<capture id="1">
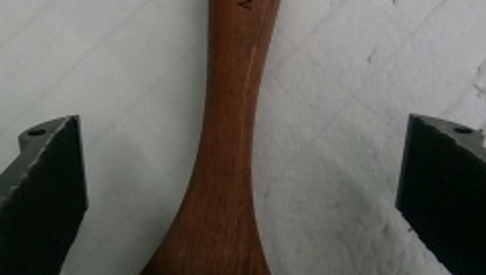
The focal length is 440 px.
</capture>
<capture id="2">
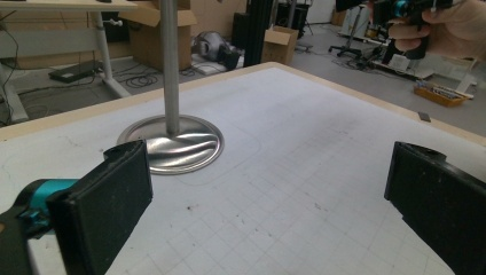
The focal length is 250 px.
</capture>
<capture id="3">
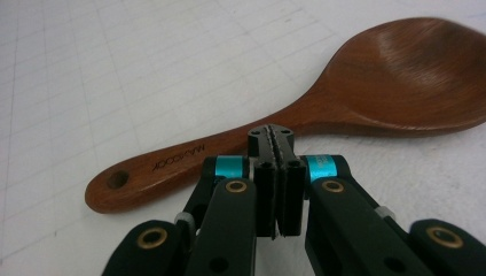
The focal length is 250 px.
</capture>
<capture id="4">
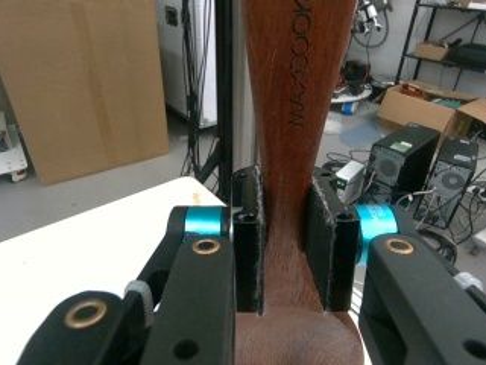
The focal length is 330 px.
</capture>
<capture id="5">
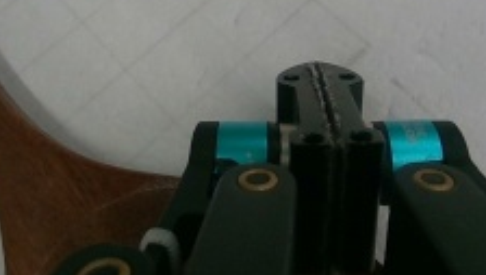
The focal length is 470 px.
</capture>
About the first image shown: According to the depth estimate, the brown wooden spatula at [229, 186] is 87mm from the camera.
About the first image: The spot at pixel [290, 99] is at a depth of 115mm.
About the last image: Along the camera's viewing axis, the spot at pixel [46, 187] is 95mm out.
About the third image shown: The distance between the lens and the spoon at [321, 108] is 106mm.
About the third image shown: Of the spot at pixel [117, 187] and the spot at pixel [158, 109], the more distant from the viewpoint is the spot at pixel [158, 109].
